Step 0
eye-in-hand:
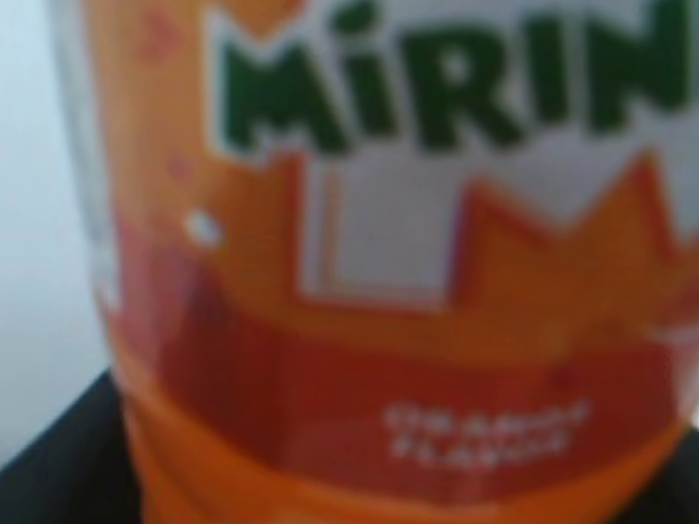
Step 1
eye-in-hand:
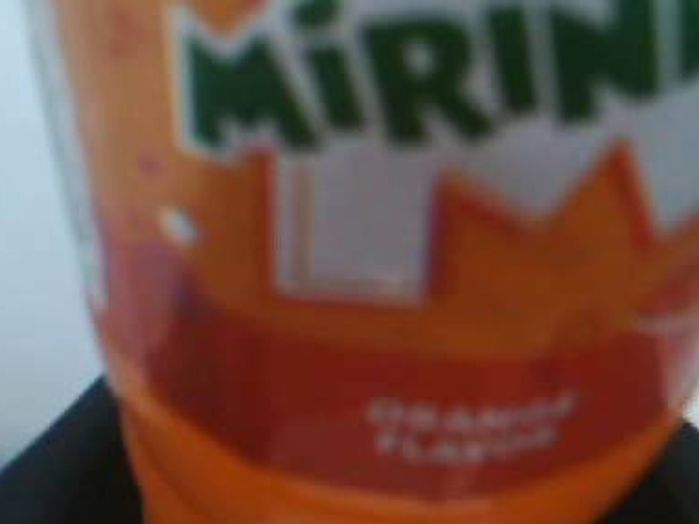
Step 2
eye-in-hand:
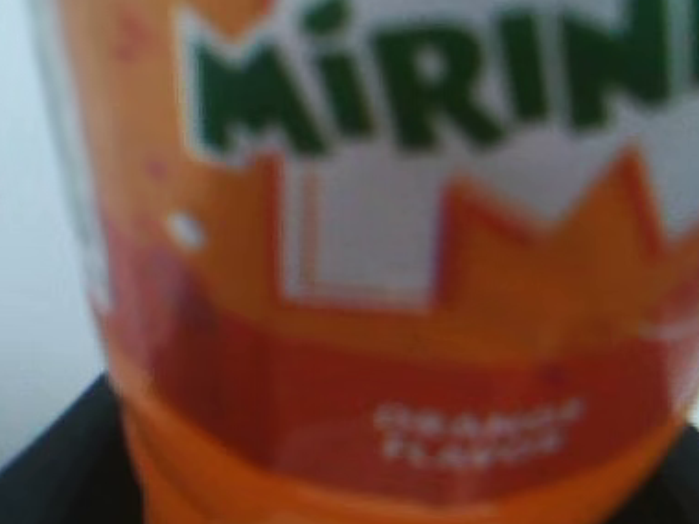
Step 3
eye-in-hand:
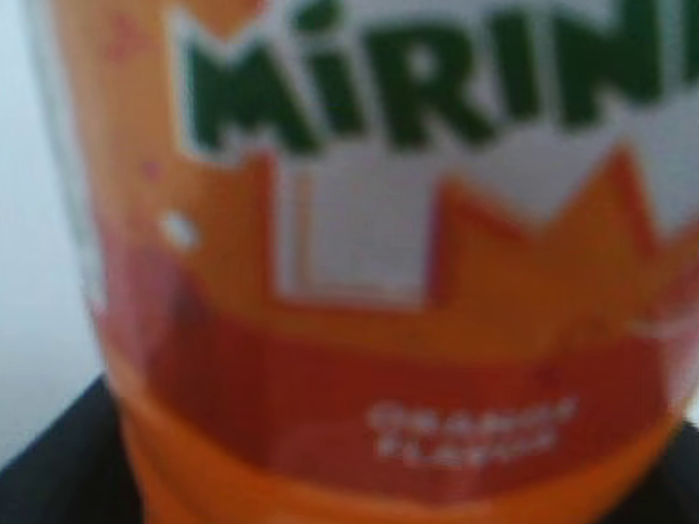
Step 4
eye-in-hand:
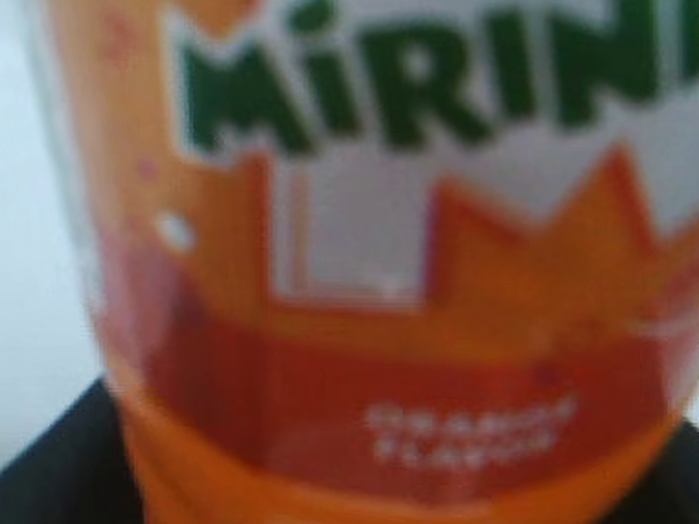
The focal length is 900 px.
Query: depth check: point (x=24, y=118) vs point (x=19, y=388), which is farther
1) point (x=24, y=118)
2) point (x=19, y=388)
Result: 1
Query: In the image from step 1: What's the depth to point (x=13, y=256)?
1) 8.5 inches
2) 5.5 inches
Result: 1
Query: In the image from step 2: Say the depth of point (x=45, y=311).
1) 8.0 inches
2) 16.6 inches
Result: 1
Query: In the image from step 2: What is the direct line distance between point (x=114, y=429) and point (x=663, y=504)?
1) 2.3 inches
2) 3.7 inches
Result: 1
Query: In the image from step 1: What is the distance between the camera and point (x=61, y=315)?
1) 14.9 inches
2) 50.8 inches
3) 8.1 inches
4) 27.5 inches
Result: 3
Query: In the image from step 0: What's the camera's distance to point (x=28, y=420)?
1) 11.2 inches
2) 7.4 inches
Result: 2
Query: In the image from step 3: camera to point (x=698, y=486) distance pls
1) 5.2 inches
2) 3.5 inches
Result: 2
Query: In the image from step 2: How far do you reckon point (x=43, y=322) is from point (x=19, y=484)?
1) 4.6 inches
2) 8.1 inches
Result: 1
